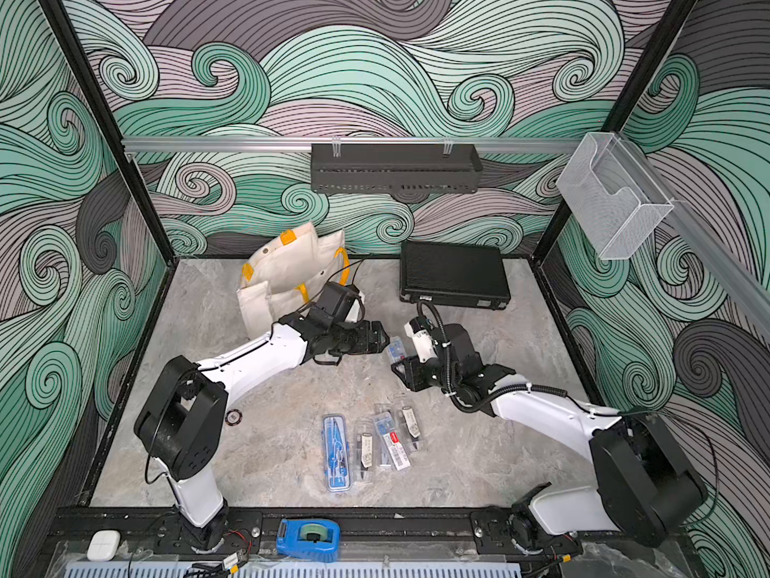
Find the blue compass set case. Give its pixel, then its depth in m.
(336, 441), 0.852 m
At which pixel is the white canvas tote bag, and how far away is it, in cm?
(291, 271), 107.0 cm
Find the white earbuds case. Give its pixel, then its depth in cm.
(103, 546), 71.8 cm
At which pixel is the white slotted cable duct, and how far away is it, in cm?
(71, 576), 71.0 cm
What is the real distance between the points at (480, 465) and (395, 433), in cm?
19.4
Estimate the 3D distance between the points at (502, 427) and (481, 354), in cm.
19.2
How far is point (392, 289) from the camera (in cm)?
115.8
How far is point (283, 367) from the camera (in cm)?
59.9
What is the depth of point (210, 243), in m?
1.226
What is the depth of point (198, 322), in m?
1.076
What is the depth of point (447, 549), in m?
0.728
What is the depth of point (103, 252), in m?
0.945
